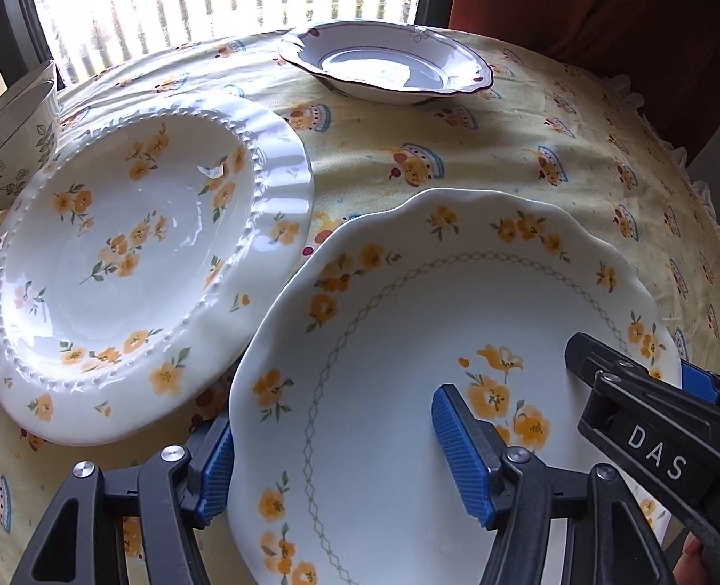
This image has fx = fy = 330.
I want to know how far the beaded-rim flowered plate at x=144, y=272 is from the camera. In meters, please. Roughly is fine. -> Somewhere near 0.13 meters.
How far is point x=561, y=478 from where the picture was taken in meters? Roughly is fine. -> 0.07 meters or so.
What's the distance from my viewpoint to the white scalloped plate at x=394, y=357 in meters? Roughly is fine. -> Roughly 0.12 meters.
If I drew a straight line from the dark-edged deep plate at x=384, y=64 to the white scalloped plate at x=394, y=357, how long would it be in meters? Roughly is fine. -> My estimate is 0.26 meters.
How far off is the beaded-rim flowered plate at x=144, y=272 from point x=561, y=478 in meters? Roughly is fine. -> I get 0.18 meters.
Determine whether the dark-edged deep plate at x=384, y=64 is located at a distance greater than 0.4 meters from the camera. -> No.
